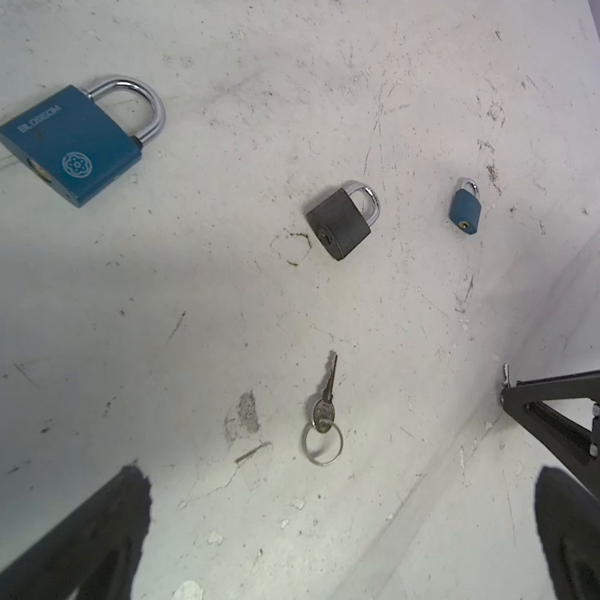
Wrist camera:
<question>Give the horizontal direction the large blue padlock at (77, 140) has to move in to be centred in the image.</question>
<answer>right</answer>
<question>Looking at this image, is the large blue padlock at (77, 140) placed to the right or the left of the small blue padlock at (464, 212)?</question>
<answer>left</answer>
<question>What depth direction, closer to the camera or farther from it, takes the small blue padlock at (464, 212) to the large blue padlock at (77, 140)?</question>
<answer>closer</answer>
